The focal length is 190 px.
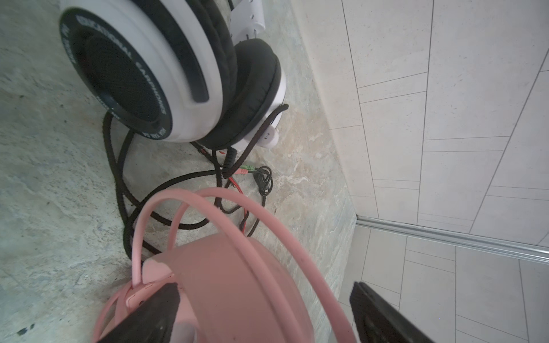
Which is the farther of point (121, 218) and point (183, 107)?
point (121, 218)

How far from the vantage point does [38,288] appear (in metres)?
0.13

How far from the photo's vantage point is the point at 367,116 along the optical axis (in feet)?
1.55

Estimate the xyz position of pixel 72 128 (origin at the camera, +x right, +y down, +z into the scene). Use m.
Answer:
(-0.137, -0.037, 0.137)

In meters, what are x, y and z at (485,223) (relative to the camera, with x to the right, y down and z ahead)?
(0.647, 0.111, 0.560)

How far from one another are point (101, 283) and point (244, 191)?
171mm

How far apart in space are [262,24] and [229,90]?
12.6 cm

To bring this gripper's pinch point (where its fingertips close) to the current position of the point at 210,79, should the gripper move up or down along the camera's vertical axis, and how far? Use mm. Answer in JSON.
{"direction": "up", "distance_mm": 106}

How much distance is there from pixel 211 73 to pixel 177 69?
17 mm

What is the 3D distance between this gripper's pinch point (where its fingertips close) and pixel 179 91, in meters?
0.11

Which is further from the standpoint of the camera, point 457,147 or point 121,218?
point 457,147

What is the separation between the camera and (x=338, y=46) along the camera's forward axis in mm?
384

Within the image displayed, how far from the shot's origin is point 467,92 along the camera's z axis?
0.35 meters

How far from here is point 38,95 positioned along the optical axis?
0.12 m

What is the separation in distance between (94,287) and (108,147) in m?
0.10

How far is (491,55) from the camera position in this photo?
305 mm

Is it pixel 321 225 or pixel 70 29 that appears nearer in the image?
pixel 70 29

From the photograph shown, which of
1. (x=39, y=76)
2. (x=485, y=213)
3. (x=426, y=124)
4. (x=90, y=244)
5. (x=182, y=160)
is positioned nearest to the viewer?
(x=39, y=76)

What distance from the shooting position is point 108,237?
15.7 centimetres

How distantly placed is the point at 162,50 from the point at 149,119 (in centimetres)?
4.1

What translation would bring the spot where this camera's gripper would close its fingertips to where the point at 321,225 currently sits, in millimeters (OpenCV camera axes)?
(149, 56, 407)

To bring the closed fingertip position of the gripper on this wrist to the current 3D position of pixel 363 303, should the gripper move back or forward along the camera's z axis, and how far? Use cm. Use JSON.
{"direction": "back", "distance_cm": 2.0}

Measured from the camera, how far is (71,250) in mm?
141

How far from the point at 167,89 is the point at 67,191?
0.11 meters

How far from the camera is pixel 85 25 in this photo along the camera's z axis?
0.294ft

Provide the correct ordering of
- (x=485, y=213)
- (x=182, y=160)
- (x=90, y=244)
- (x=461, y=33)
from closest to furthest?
(x=90, y=244), (x=182, y=160), (x=461, y=33), (x=485, y=213)

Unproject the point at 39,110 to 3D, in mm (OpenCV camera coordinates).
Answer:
(-147, -45, 125)
